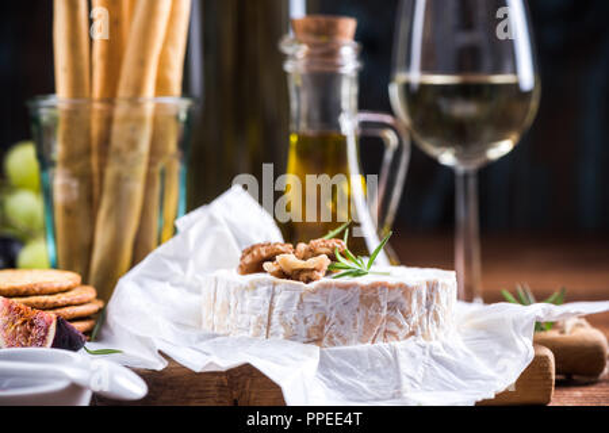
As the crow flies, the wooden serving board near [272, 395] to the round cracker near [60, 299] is 12cm.
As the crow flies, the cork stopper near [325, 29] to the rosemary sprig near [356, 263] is 18cm.
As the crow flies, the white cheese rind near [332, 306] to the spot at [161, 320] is 10cm.
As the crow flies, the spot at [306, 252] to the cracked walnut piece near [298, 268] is 2cm.
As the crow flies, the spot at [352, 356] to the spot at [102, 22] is 26cm.
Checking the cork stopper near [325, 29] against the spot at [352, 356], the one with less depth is the spot at [352, 356].
